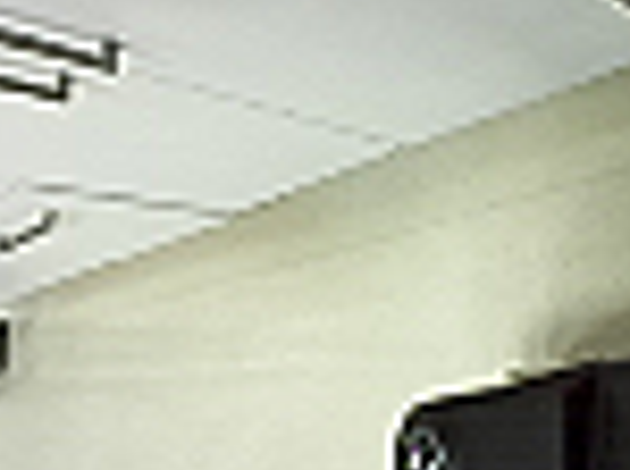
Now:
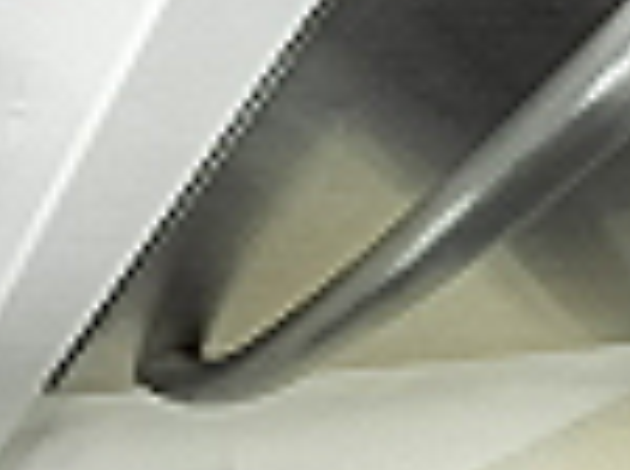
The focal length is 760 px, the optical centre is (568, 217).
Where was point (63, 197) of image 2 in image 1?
out of view
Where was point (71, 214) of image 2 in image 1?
out of view
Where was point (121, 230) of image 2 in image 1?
out of view
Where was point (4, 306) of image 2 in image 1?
out of view
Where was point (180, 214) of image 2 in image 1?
out of view
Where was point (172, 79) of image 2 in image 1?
out of view
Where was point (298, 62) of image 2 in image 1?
out of view
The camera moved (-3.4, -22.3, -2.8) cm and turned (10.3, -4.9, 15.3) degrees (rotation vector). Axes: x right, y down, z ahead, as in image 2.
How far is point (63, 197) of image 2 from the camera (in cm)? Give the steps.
Same point in image 1: out of view, so can't triangulate
Depth by eye ≈ 23.4 cm
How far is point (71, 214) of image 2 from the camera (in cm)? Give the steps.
Same point in image 1: out of view, so can't triangulate
Depth by eye ≈ 24.3 cm
